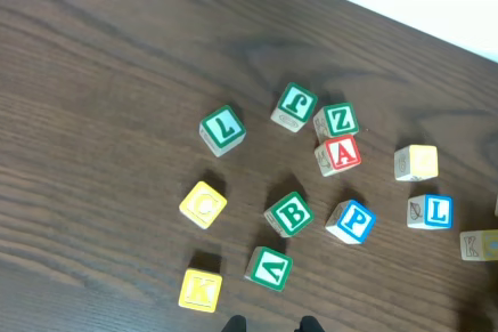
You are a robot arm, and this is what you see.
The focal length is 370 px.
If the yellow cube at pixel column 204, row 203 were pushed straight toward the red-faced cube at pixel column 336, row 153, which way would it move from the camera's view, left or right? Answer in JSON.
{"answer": "right"}
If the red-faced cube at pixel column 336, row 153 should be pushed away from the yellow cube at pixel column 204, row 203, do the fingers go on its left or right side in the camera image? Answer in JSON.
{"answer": "left"}
